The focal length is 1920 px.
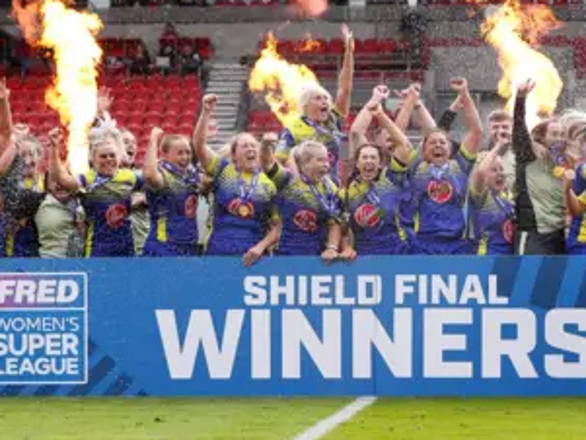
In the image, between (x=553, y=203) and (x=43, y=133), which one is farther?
(x=43, y=133)

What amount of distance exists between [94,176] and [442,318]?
2945 mm

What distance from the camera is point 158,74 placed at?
37.7 meters

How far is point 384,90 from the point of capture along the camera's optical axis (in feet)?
49.9

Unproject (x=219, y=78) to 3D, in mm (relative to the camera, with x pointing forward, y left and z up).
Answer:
(37654, 1447, 2761)

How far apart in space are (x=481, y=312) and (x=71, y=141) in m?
15.6

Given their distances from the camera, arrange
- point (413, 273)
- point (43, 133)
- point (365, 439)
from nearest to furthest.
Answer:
point (365, 439)
point (413, 273)
point (43, 133)

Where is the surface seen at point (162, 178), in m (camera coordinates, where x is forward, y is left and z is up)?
(14.96, 1.01, 0.33)

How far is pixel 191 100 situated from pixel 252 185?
857 inches

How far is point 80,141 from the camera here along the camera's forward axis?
28.8 metres

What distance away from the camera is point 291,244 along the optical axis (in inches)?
594

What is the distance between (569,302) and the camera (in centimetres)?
1444

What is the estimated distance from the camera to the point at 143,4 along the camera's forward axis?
3905cm

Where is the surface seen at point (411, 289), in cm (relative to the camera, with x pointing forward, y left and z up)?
(1459, -90, -52)

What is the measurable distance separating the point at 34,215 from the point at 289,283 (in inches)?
94.7

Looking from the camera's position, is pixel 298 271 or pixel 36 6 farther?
pixel 36 6

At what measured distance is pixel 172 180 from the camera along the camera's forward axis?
15.0m

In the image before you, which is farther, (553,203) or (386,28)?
(386,28)

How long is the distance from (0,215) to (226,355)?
224 centimetres

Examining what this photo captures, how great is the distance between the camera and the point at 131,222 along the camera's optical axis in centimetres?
1577

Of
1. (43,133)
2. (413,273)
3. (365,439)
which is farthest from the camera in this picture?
(43,133)

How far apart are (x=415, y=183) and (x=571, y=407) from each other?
2.53 metres

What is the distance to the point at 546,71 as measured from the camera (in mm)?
31962
